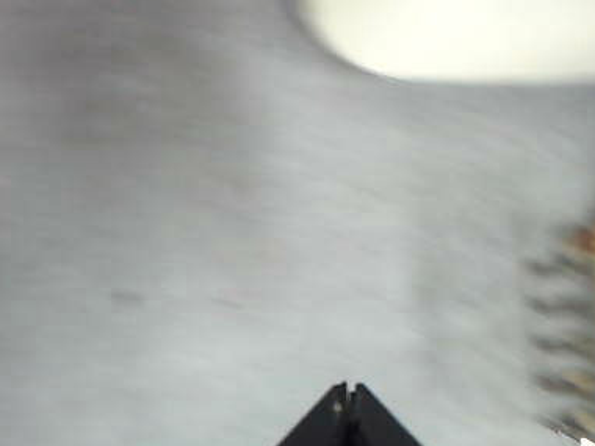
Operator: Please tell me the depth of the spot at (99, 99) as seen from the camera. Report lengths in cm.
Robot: Somewhere near 29.4 centimeters.
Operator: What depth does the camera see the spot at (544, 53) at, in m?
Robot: About 0.316 meters.
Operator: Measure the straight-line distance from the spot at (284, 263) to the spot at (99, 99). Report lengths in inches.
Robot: Estimated: 3.9 inches.
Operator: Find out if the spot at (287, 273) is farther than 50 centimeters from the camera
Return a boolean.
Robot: false
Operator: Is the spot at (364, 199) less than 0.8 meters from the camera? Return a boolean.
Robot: true
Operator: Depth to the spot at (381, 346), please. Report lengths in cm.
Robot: Depth: 31.1 centimeters.
